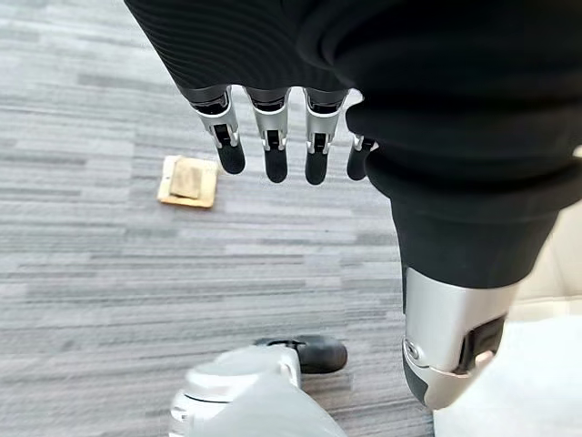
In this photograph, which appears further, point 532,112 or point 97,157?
point 97,157

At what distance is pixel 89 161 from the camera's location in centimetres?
60.1

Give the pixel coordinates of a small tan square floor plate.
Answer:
[188, 180]

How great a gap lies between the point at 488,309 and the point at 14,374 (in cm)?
69.3

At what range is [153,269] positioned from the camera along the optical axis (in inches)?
22.39

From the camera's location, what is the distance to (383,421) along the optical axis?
591mm

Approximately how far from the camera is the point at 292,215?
2.233 feet

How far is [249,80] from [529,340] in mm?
617

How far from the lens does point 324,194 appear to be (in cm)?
71.9

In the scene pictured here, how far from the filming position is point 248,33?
6.9cm

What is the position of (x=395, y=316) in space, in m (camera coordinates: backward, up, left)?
(-0.667, -0.193, -0.228)

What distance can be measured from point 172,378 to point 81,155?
492 millimetres

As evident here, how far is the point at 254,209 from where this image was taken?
2.170 ft

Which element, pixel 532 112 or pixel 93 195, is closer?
pixel 532 112

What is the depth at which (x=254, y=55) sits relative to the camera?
78mm

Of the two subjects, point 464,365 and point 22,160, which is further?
point 22,160

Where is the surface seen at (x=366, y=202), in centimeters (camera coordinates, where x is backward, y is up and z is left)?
(-74.1, 8.3, -18.1)

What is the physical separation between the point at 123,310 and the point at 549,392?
2.412 ft
